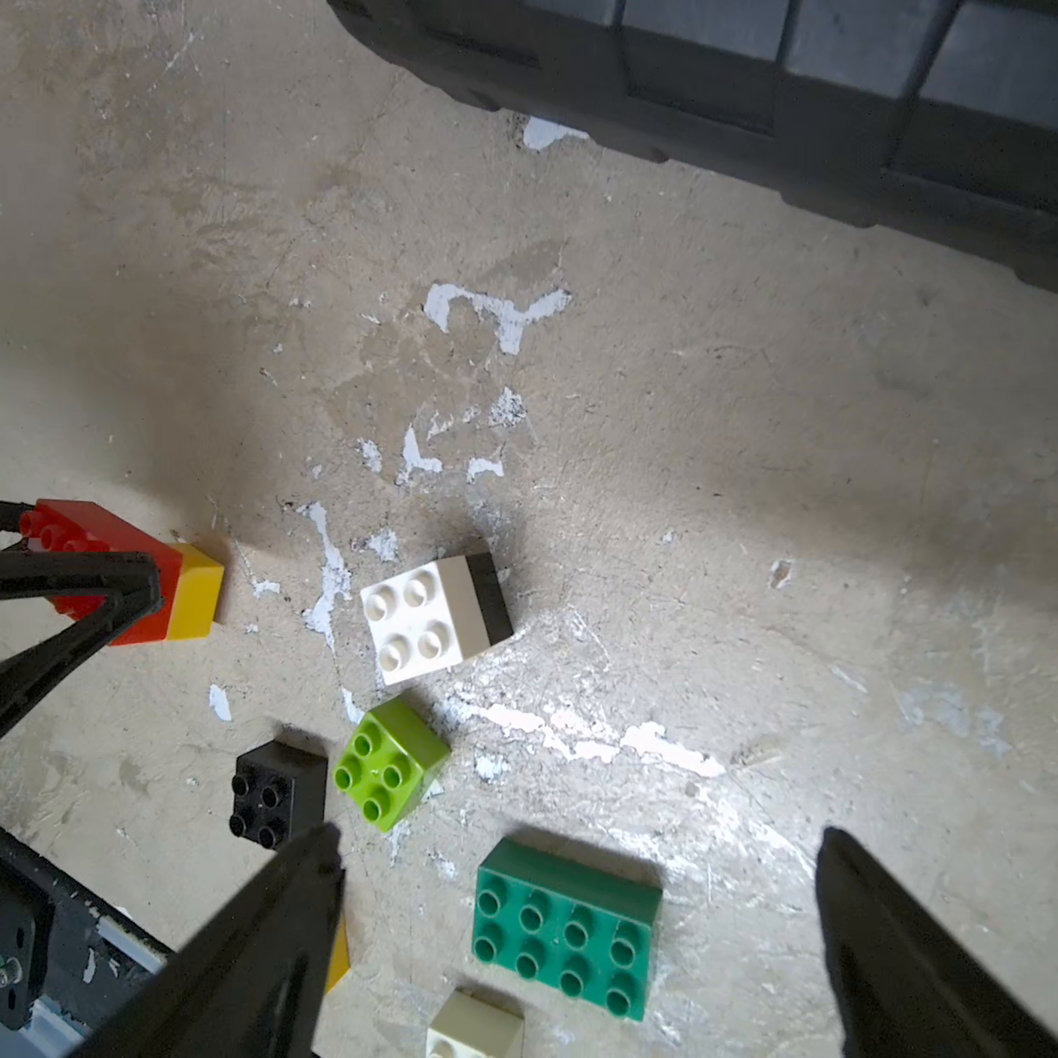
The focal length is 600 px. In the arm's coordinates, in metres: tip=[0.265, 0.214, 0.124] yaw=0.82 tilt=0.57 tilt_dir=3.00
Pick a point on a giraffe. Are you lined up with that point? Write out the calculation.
Giraffe: pixel (196, 592)
Spot straight below the gripper: (686, 685)
Offset right in the image ~ -0.209 m
Offset up in the image ~ 0.022 m
Image right, in the arm's axes = (cos(yaw), sin(yaw)) = (cos(0.82), sin(0.82)) = (0.682, 0.731)
Image up, in the arm's axes = (-sin(yaw), cos(yaw)) = (-0.731, 0.682)
Move = offset right * image right + offset up * image up = -0.209 * (0.682, 0.731) + 0.022 * (-0.731, 0.682) = (-0.159, -0.138) m
Goal = tip + move = (0.265, 0.214) + (-0.159, -0.138) = (0.106, 0.076) m
Length of the move = sqrt((-0.159)**2 + (-0.138)**2) = 0.211 m
Lined up (within 0.02 m)? 0.211 >= 0.02, so no
